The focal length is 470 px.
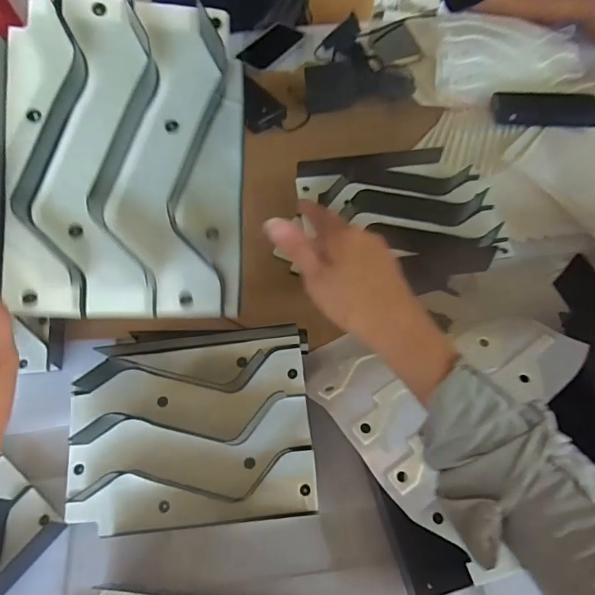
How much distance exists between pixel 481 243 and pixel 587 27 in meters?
0.575

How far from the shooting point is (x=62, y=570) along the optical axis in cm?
48.3

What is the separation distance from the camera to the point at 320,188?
651mm

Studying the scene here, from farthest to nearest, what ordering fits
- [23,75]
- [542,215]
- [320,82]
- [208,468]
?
[320,82]
[542,215]
[208,468]
[23,75]

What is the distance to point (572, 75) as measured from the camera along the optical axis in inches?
33.09

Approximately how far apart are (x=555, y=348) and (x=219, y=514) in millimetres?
403

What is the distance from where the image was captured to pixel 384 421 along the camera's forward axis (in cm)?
47.5

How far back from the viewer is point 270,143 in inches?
30.41

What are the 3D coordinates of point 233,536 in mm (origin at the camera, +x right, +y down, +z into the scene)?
(-67, 253, 495)

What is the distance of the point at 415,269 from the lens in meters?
0.619

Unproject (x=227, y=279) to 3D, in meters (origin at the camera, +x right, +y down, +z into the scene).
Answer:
(-0.059, -0.015, 0.394)

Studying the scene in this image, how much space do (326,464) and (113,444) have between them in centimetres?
23.0

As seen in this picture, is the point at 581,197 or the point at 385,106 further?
the point at 385,106

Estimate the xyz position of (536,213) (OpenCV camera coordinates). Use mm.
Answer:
(333, -117, 656)

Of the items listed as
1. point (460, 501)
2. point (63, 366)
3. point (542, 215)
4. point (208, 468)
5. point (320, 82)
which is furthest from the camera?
point (320, 82)

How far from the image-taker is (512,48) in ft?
2.698

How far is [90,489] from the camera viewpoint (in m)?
0.478

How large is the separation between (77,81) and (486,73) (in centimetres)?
65.4

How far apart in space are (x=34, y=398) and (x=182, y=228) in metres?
0.326

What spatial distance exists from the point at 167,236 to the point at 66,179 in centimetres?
8.8

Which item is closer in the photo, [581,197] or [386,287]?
[386,287]

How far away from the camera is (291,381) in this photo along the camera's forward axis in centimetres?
51.2

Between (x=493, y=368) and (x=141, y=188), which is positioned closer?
(x=141, y=188)
